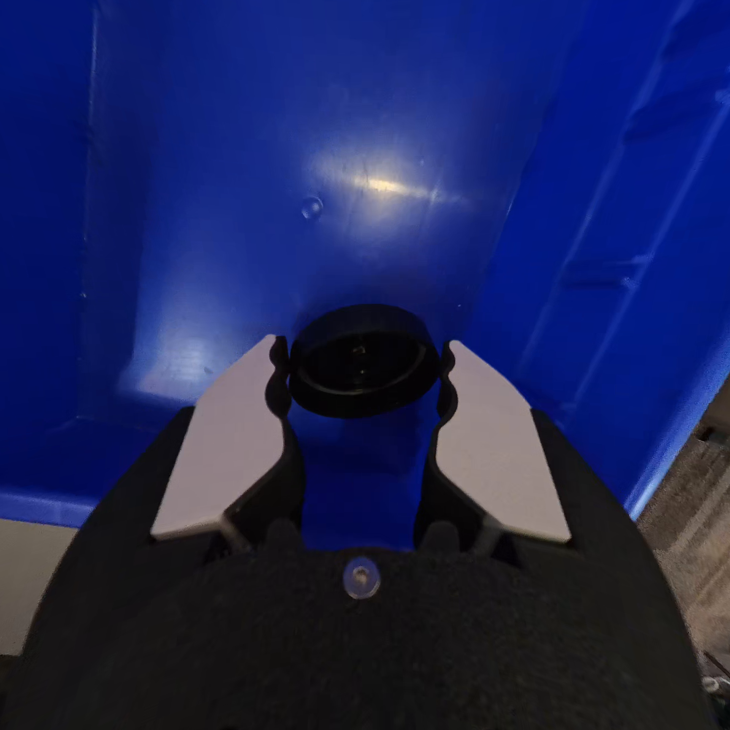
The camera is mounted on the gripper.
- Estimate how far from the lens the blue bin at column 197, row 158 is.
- 0.131 meters
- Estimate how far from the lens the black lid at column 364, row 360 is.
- 0.147 meters
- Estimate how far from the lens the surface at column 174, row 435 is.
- 0.078 meters
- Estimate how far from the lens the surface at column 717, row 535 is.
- 1.228 meters
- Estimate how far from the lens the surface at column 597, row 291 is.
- 0.097 meters
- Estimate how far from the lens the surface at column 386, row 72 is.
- 0.129 meters
